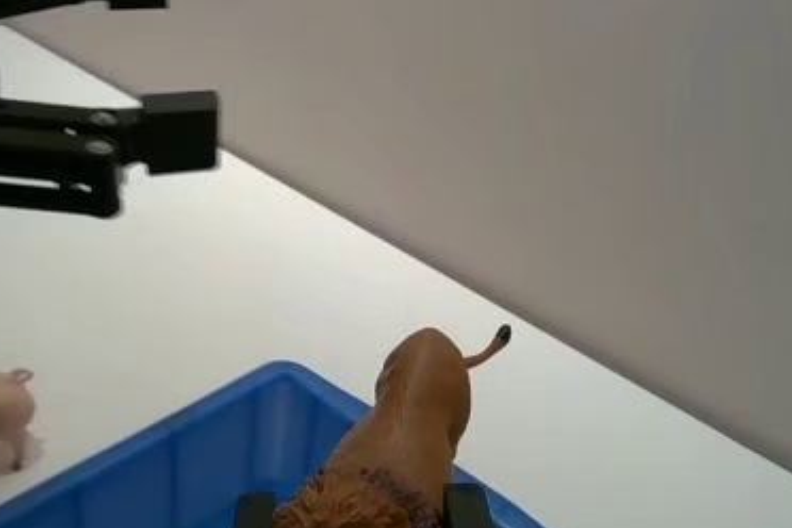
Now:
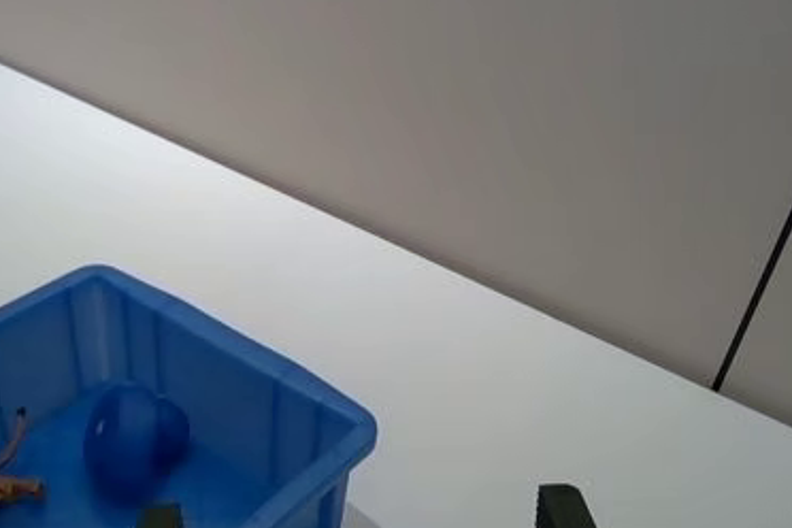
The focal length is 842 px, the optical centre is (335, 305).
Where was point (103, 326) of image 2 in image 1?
[283, 427]
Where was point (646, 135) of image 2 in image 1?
out of view
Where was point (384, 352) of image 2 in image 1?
[560, 470]
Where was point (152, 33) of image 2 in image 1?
[315, 95]
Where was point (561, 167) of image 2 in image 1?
[768, 288]
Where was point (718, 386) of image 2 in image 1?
out of view
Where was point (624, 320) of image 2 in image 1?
out of view
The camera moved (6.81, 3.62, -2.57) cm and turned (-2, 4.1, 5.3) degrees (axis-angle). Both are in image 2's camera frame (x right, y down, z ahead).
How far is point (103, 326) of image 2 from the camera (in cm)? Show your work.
Match in image 1: (283, 427)
Lens distortion: small
Without the rotation = (283, 427) rotated by (2, -4.1, -5.3) degrees = (233, 405)
Disparity in x = 233 - 103 = 130 px
Pixels from centre = 233 - 335 = -102 px
Depth = (focal length × move right - pixels from centre × move ahead) / disparity = (842 × 6.81 - (-102) × (-2.57)) / 130 = (5734.02 - 262.14) / 130 = 5471.88 / 130 = 42.1 cm
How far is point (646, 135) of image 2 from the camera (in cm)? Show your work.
Match in image 1: out of view, so can't triangulate
Depth ≈ 46.2 cm
